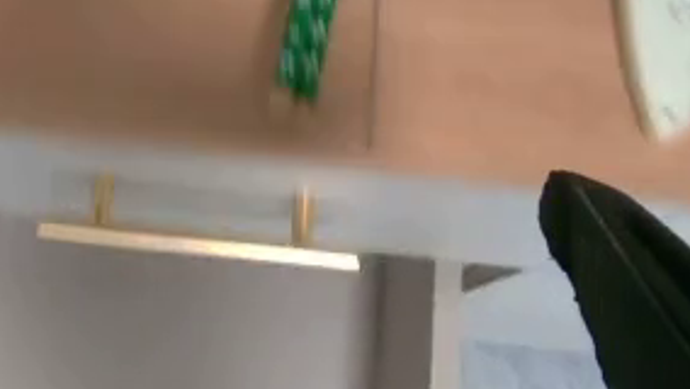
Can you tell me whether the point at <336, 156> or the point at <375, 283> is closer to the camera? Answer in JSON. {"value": "point at <336, 156>"}
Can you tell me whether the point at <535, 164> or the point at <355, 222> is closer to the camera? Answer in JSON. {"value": "point at <535, 164>"}
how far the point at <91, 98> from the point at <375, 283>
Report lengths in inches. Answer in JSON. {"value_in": 17.2}
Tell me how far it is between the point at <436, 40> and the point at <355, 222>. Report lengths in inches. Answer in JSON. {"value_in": 5.0}
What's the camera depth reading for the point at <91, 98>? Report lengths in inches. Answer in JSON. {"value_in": 9.5}
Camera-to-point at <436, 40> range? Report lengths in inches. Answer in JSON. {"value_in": 10.6}
